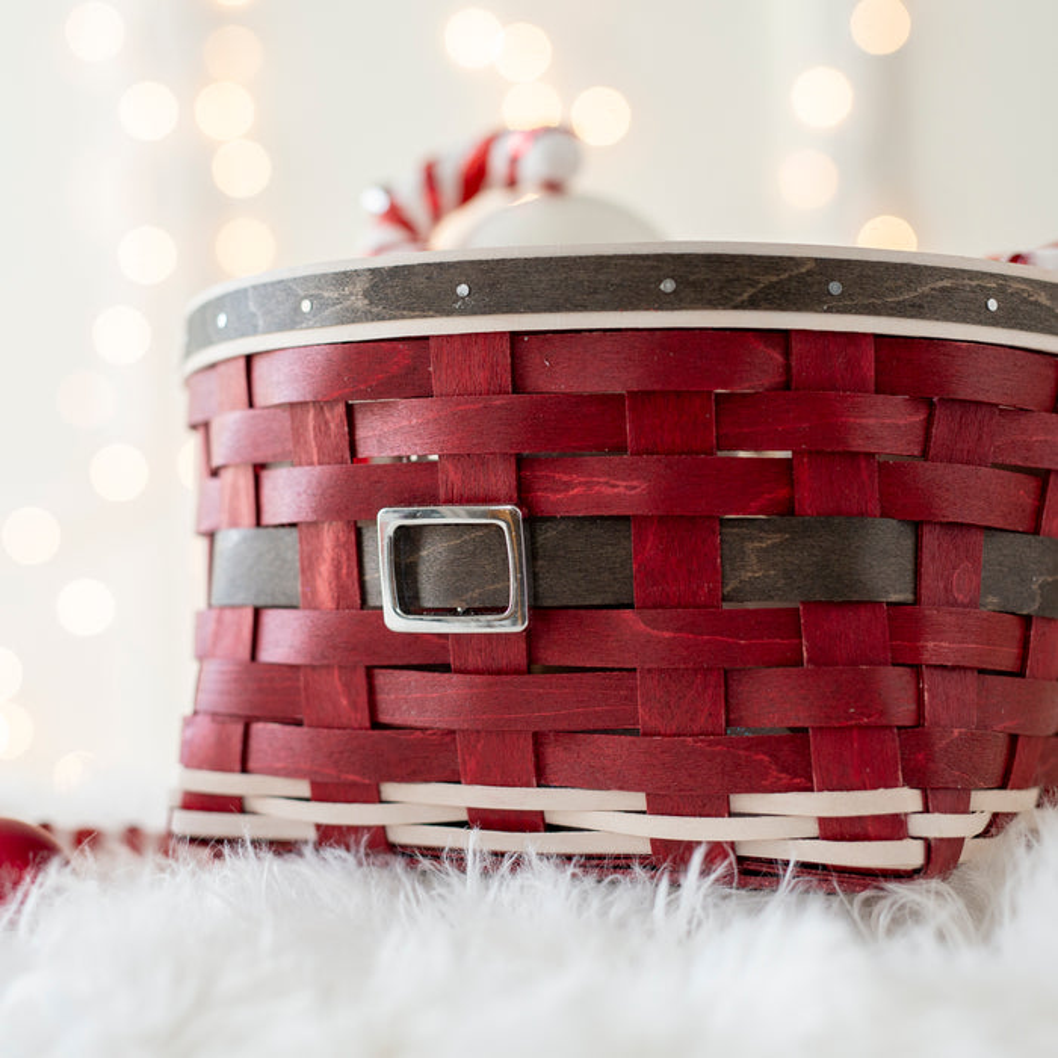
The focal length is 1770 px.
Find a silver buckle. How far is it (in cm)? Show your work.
Position in the image: (454, 617)
Edges: (378, 552), (528, 585)
Span in the image = √((528 − 378)² + (585 − 552)²) = 154 px
Real span ≈ 3.9 cm
Distance from the camera = focal length × real span ÷ span in the image = 1770 × 3.9 ÷ 154 = 44.8 cm
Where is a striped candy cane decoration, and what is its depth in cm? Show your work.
Position in the image: (464, 183)
Edges: (360, 248), (575, 138)
Span in the image = √((575 − 360)² + (248 − 138)²) = 242 px
Real span ≈ 7.9 cm
Distance from the camera = focal length × real span ÷ span in the image = 1770 × 7.9 ÷ 242 = 57.8 cm
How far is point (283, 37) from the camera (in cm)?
82.6
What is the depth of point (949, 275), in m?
0.451
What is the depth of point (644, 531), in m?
0.443
